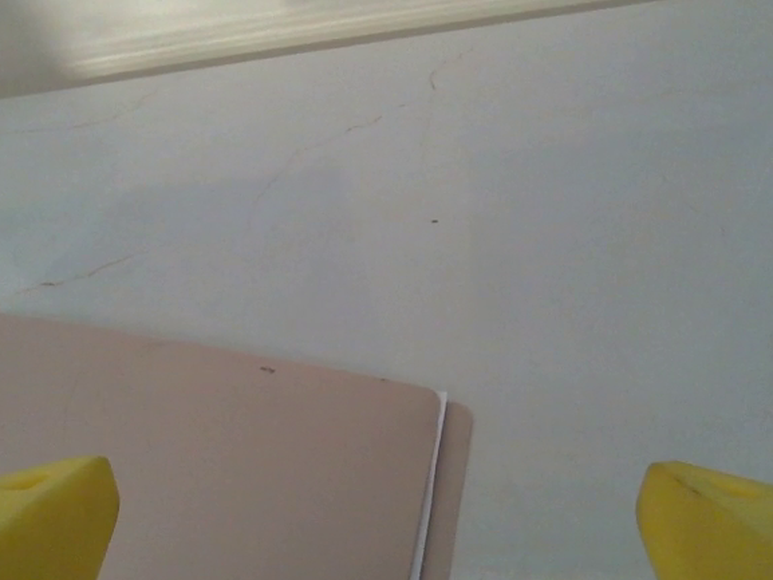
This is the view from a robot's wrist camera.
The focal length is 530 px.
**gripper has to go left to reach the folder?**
Yes.

